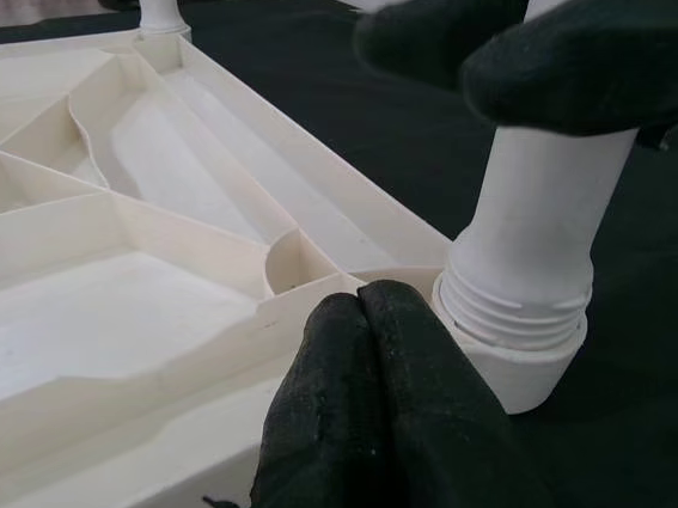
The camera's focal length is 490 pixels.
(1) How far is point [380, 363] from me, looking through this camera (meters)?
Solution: Around 0.071 meters
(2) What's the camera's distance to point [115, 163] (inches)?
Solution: Around 11.3 inches
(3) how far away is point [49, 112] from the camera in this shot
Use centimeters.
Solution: Around 27.7 centimeters
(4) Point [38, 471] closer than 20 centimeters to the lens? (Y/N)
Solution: Y
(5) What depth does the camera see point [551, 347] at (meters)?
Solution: Around 0.154 meters
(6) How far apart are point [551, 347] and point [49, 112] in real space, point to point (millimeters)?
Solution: Around 287 millimeters
